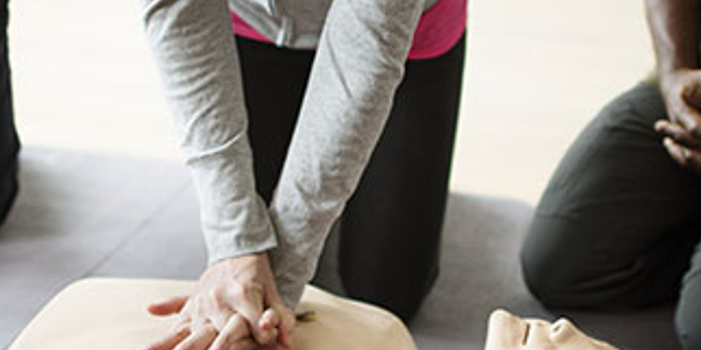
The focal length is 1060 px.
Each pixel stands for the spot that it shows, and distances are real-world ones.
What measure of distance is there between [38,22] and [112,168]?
1330 millimetres

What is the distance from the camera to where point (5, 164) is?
209cm

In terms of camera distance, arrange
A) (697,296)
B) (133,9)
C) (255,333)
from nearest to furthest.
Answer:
(255,333)
(697,296)
(133,9)

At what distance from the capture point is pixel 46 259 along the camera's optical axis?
6.62 ft

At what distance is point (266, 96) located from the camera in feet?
5.95

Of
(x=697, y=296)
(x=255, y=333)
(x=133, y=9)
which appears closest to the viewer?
(x=255, y=333)

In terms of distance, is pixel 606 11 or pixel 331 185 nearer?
pixel 331 185

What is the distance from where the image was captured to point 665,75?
1840 millimetres

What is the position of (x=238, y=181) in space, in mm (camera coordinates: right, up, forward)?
(-151, -9, 1412)

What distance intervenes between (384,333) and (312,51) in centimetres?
54

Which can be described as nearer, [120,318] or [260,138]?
[120,318]

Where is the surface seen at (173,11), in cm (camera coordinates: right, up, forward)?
(-24, 22, 144)

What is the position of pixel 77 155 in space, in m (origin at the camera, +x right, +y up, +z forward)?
(-0.65, 0.05, 2.48)

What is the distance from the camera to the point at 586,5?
390cm

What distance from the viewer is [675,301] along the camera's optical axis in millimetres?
1954

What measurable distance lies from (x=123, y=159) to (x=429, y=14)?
103cm

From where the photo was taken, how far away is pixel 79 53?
325 centimetres

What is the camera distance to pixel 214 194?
1414mm

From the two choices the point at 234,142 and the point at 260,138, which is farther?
the point at 260,138

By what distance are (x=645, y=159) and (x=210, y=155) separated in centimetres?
86

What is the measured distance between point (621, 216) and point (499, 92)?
1.15 m

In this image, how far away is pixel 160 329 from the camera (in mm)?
1376

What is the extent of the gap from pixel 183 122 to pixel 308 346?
1.18 ft
